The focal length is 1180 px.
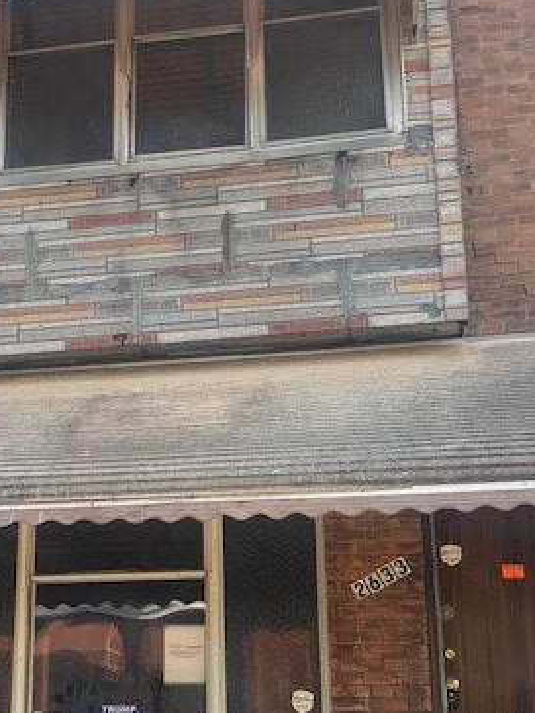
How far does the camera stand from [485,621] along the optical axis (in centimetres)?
680

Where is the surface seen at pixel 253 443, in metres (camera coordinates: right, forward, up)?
(-0.07, 5.65, -0.42)

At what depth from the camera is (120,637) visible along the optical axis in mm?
6886

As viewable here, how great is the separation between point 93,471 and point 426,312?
232 cm

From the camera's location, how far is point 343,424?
578cm

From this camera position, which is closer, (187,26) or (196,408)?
(196,408)

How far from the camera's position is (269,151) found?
24.1ft

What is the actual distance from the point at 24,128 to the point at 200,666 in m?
3.65

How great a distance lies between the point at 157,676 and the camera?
22.3 feet

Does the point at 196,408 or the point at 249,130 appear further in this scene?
the point at 249,130

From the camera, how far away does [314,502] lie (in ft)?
17.2

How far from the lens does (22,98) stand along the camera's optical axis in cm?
778

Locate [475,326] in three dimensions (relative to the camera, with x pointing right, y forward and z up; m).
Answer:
(1.19, 7.04, 0.17)

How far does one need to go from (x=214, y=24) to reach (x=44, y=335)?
2389 mm

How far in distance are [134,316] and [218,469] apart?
187cm

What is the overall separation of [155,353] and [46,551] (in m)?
1.38

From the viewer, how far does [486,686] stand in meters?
6.70

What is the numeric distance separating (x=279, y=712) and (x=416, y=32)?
415cm

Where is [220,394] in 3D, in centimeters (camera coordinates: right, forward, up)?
(-26, 639, -21)

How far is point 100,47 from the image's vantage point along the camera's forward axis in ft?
25.7
